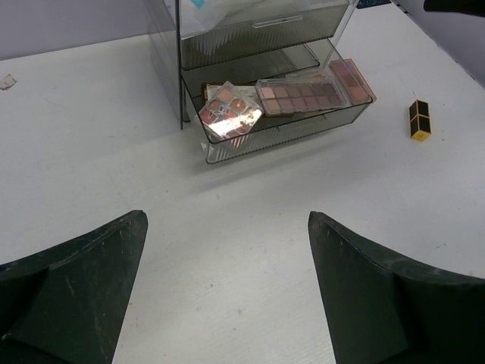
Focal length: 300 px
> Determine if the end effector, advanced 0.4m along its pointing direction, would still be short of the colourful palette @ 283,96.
No.
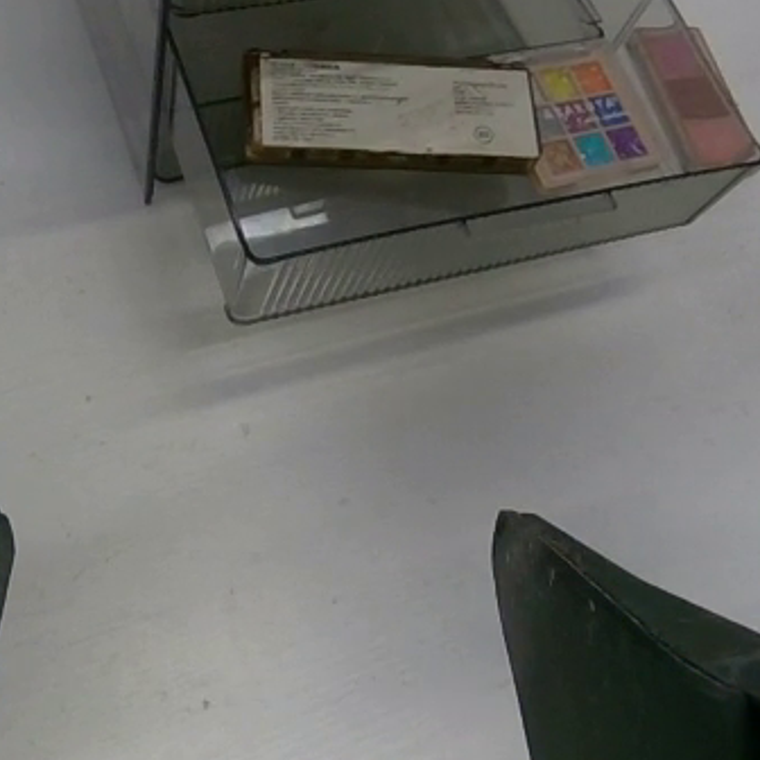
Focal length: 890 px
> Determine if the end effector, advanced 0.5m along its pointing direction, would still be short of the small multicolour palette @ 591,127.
No.
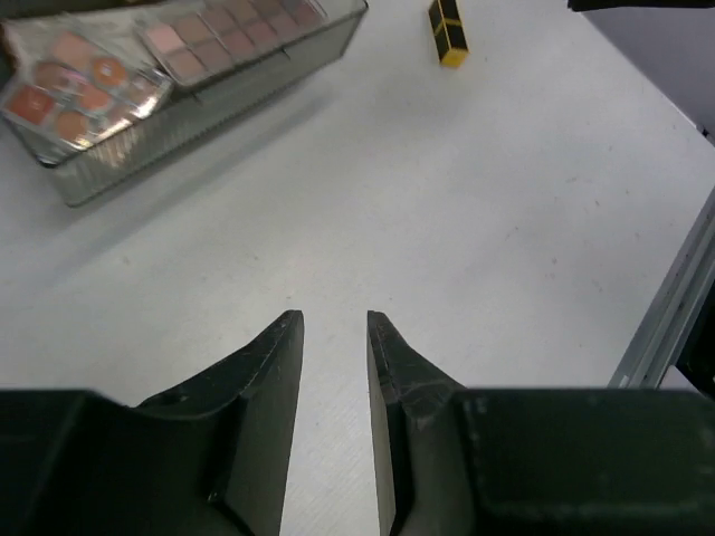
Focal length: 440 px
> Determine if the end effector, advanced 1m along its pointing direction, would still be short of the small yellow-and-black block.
No.
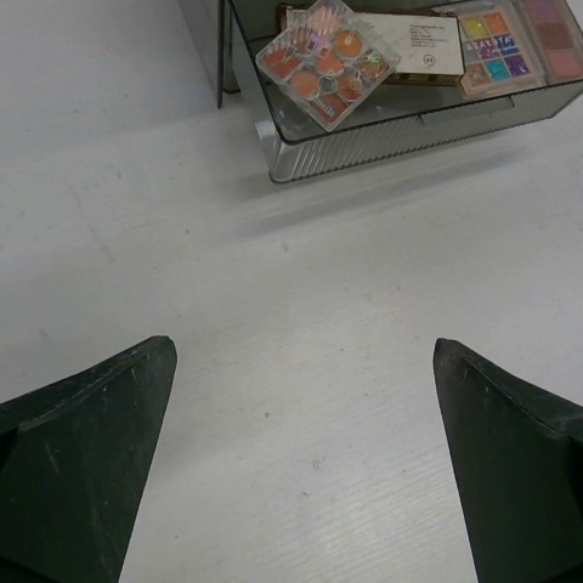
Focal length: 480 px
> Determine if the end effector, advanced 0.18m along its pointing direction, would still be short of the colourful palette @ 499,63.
Yes.
